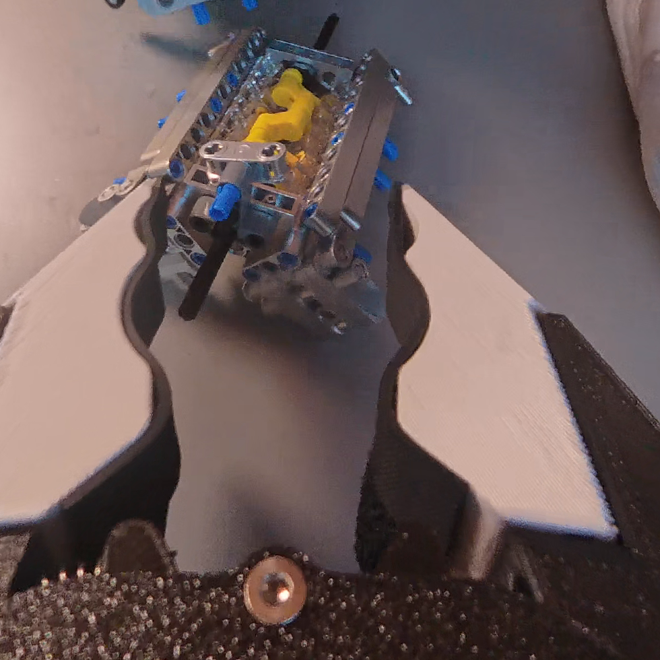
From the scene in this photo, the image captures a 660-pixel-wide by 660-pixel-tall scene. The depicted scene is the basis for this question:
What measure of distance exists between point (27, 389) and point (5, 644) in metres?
0.035

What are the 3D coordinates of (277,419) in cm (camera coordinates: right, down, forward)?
(-1.7, 2.6, 17.1)

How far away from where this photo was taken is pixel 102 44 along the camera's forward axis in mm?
202

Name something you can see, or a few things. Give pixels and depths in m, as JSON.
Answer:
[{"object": "grey beam model", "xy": [366, 131], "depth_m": 0.160}, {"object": "black axle", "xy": [209, 264], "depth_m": 0.142}]

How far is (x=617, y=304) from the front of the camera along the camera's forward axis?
0.646ft

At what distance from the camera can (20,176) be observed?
18.2 cm

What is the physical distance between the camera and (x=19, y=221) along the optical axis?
0.582ft

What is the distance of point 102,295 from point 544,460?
0.072m

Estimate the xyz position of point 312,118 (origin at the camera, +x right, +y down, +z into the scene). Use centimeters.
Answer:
(-0.6, -6.7, 16.3)

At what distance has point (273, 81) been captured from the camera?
6.67 inches

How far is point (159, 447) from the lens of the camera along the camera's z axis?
72 mm

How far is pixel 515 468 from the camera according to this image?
7.3 cm

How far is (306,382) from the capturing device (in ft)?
0.576
